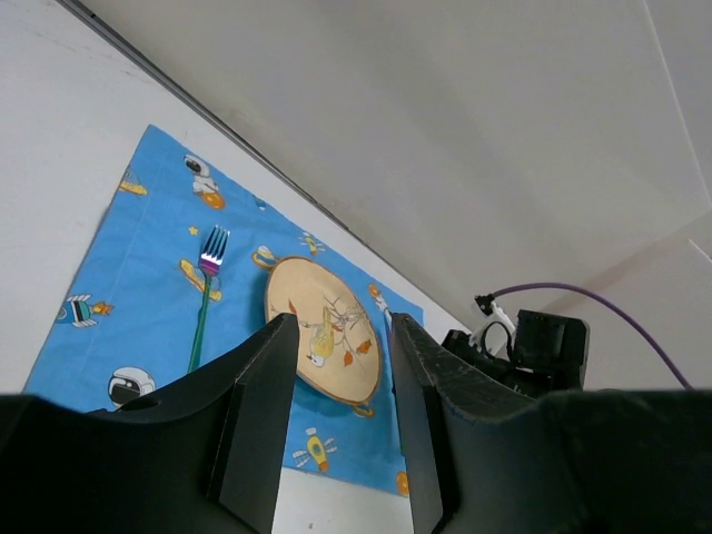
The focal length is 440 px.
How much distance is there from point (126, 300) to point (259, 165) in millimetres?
367

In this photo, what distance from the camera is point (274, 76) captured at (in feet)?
2.073

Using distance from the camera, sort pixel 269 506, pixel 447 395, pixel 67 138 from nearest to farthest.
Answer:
pixel 447 395
pixel 269 506
pixel 67 138

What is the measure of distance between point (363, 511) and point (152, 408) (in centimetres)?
44.7

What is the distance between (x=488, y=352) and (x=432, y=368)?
46.4cm

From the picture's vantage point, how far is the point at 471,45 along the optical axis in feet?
2.046

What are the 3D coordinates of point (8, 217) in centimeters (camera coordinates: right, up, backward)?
(-26.9, 4.3, -33.0)

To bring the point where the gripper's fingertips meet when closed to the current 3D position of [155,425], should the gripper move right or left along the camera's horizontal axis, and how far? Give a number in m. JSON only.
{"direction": "left", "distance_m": 0.017}

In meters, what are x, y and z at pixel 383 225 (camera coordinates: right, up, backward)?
(0.046, 0.092, -0.834)

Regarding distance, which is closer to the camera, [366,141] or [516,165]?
[366,141]

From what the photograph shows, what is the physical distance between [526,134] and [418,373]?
2.420ft

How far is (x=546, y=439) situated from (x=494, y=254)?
0.916 m

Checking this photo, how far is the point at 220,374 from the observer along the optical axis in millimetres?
90

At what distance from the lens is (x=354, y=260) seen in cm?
74.8

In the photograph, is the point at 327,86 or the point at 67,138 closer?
the point at 67,138

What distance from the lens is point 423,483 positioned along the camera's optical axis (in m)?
0.080

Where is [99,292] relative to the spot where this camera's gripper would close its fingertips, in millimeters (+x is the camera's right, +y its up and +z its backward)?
(-207, 1, -204)

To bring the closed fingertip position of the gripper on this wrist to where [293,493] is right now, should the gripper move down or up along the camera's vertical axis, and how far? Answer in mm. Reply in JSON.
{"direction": "down", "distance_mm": 186}

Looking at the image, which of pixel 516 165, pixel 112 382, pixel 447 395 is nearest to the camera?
pixel 447 395

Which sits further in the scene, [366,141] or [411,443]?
[366,141]

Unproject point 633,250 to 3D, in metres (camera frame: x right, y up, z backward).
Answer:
(0.599, 0.049, -0.941)

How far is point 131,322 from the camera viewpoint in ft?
1.185

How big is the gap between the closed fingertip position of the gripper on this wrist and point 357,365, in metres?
0.429

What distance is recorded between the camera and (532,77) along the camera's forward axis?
66.4 centimetres

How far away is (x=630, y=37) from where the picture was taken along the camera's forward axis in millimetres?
637

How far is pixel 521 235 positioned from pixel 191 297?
26.71 inches

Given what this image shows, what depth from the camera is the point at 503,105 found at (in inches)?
27.18
